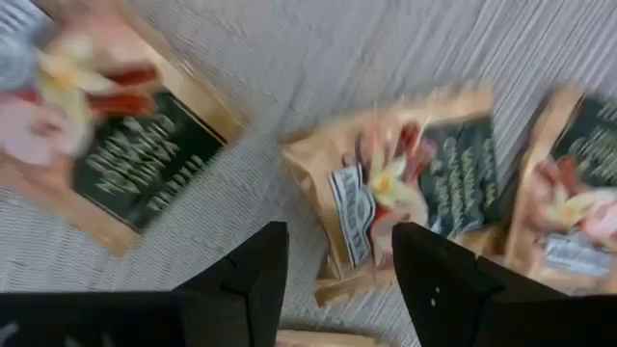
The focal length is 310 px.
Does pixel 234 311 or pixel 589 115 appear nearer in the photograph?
pixel 234 311

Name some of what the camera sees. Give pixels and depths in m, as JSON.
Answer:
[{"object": "tan packet", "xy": [410, 197], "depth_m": 0.113}]

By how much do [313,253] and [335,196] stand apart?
0.024 metres

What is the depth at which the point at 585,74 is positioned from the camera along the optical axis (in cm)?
11.3

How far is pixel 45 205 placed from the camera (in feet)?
0.326

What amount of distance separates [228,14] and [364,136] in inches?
2.24

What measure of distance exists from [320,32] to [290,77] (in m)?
0.017

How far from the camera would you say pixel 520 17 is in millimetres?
105

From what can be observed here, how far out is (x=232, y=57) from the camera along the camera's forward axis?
97 mm

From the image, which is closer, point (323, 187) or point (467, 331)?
point (467, 331)

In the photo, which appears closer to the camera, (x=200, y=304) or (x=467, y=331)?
(x=200, y=304)

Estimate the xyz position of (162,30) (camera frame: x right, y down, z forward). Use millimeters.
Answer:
(-44, -44, 93)

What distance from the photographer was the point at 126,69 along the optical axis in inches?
3.60

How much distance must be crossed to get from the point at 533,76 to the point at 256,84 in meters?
0.097

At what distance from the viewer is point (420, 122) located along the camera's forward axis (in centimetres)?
10.8

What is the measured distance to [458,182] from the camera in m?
0.115

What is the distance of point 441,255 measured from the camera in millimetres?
76

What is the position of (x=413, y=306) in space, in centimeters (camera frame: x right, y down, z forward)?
(2.9, 3.7, 8.9)
